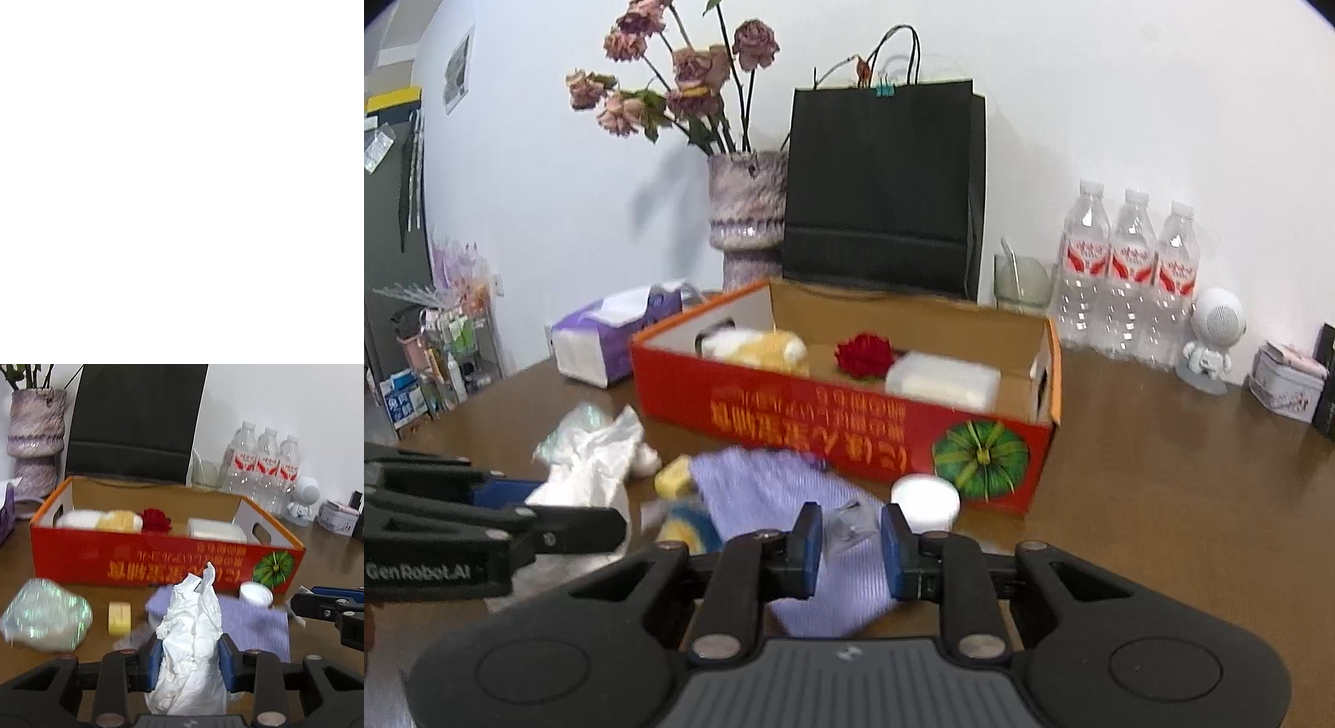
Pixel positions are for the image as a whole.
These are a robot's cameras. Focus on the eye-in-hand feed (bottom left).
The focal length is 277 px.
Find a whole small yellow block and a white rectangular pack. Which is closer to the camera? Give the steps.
Whole small yellow block: pixel (120, 616), depth: about 25.0 cm
White rectangular pack: pixel (217, 532), depth: about 40.3 cm
Compare the depths: 25.0 < 40.3
Answer: whole small yellow block
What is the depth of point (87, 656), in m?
0.216
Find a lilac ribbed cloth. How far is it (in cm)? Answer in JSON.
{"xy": [251, 623], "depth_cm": 27.4}
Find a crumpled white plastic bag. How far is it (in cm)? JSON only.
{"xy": [191, 638], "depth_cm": 13.7}
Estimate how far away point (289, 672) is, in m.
0.094
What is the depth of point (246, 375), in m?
0.543
